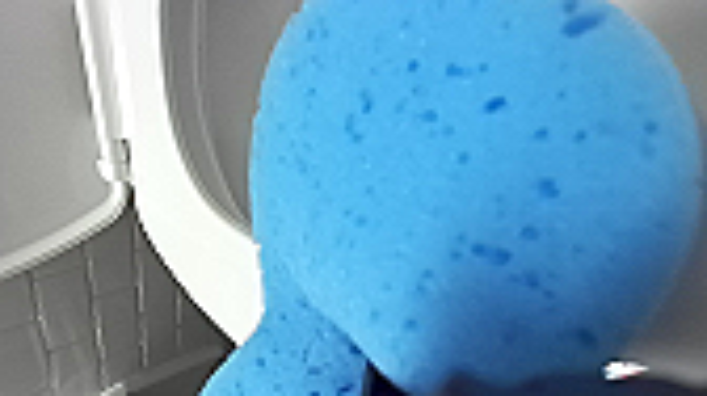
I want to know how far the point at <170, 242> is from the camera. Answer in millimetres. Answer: 307 millimetres
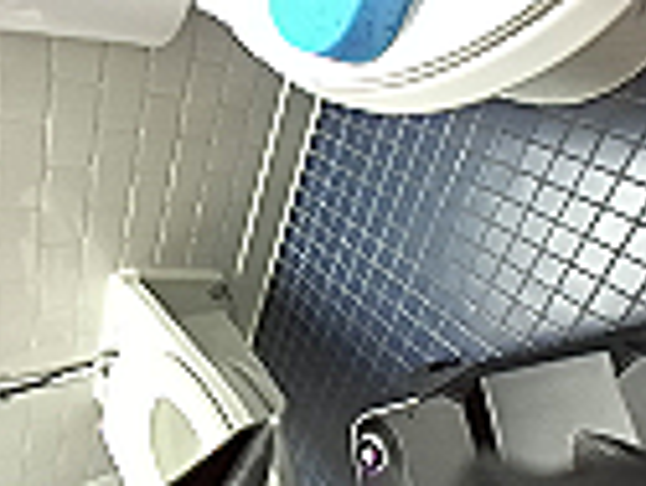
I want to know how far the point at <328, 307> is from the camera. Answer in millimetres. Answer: 1146 millimetres
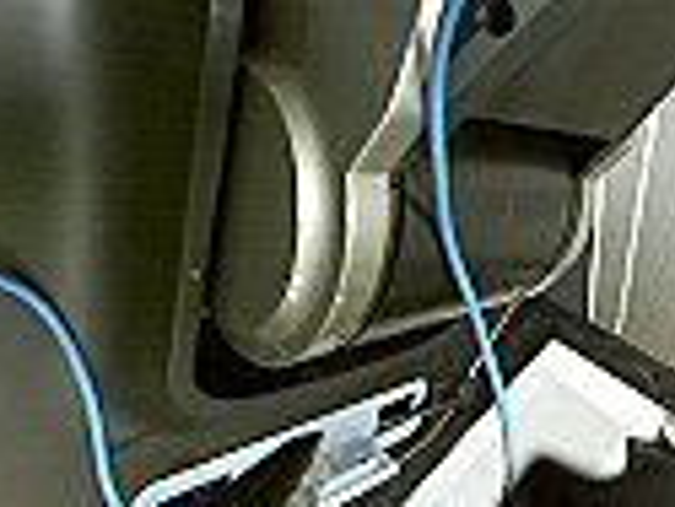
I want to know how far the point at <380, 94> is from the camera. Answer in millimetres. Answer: 134 millimetres
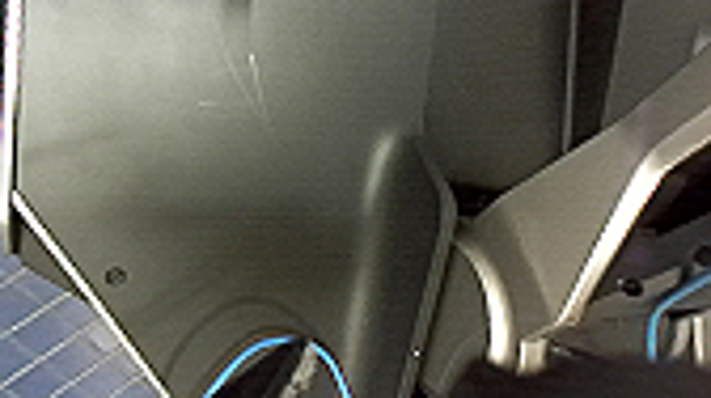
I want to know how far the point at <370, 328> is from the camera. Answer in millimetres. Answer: 260 millimetres
